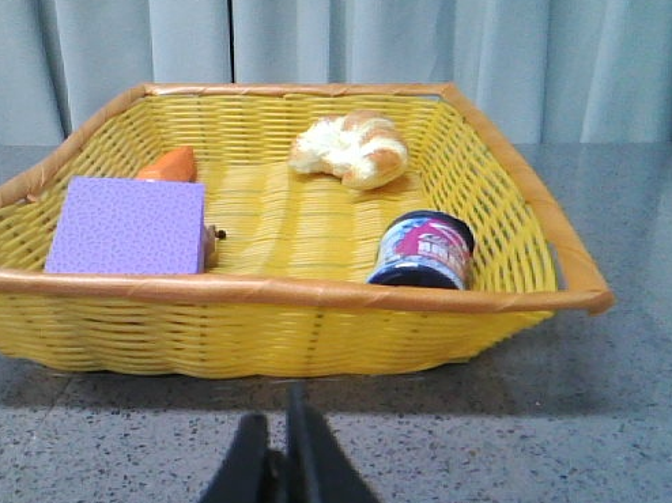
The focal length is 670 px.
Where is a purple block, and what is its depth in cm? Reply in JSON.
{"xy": [119, 226], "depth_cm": 28.5}
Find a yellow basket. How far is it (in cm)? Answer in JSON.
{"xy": [289, 307], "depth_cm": 25.4}
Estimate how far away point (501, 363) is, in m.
0.313
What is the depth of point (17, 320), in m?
0.274
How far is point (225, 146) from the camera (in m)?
0.598
